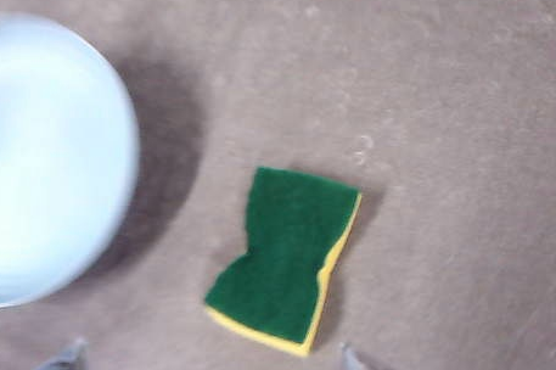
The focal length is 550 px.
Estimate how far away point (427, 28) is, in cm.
37.0
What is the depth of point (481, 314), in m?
0.303
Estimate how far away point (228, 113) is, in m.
0.404
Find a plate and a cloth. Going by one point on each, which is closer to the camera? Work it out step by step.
Plate: pixel (0, 163), depth ≈ 42.0 cm
Cloth: pixel (285, 258), depth ≈ 32.0 cm
Depths: 32.0 < 42.0
Closer to the camera: cloth
